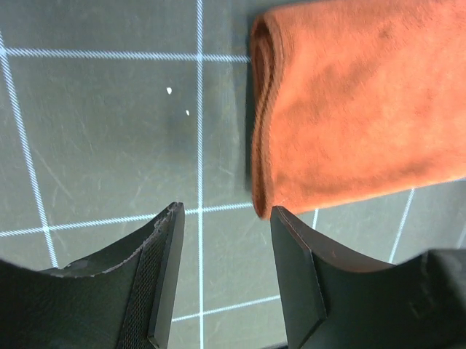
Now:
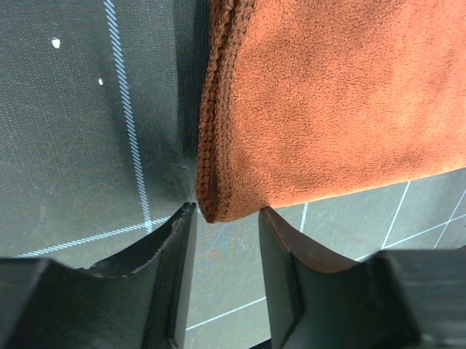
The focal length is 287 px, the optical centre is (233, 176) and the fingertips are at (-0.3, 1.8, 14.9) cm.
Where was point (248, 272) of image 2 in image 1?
[267, 267]
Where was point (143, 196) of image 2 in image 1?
[200, 189]
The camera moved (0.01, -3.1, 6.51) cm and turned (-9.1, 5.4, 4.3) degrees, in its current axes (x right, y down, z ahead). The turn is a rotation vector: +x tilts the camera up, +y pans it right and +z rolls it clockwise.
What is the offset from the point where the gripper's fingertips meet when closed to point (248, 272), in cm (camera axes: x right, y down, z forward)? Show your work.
Same point in image 1: (267, 267)
Lens distortion: small
Corrected for the turn = (267, 267) rotated by (9.1, -5.4, -4.3) degrees = (244, 217)
Parallax in y = 217 − 272 = -55 px
Pixels from centre = 217 − 176 = 41 px
Depth = (focal length × move down − pixels from centre × move ahead) ÷ parallax = (287 × (-3.1) − 41 × 6.51) ÷ (-55) = (-889.7 − 266.91) ÷ (-55) = -1156.61 ÷ (-55) = 21.0 cm
Right of the camera = (x − centre x) × depth ÷ focal length = (248 − 233) × 21.0 ÷ 287 = 1.1 cm
Down from the camera = (y − centre y) × depth ÷ focal length = (272 − 176) × 21.0 ÷ 287 = 7.0 cm
From the fingertips = (right, down, depth) − fingertips = (1.1, 7.0, 21.0) − (-0.3, 1.8, 14.9) = (1.4, 5.2, 6.1) cm
Would the fingertips close on that exact spot? no
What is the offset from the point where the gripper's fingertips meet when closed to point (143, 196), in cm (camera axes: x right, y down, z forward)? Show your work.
Same point in image 1: (200, 189)
Lens distortion: small
Corrected for the turn = (200, 189) rotated by (9.1, -5.4, -4.3) degrees = (171, 147)
Parallax in y = 147 − 196 = -49 px
Pixels from centre = 147 − 176 = -29 px
Depth = (focal length × move down − pixels from centre × move ahead) ÷ parallax = (287 × (-3.1) − (-29) × 6.51) ÷ (-49) = (-889.7 − (-188.79)) ÷ (-49) = -700.91 ÷ (-49) = 14.3 cm
Right of the camera = (x − centre x) × depth ÷ focal length = (143 − 233) × 14.3 ÷ 287 = -4.5 cm
Down from the camera = (y − centre y) × depth ÷ focal length = (196 − 176) × 14.3 ÷ 287 = 1.0 cm
From the fingertips = (right, down, depth) − fingertips = (-4.5, 1.0, 14.3) − (-0.3, 1.8, 14.9) = (-4.2, -0.8, -0.6) cm
Would the fingertips close on that exact spot? maybe
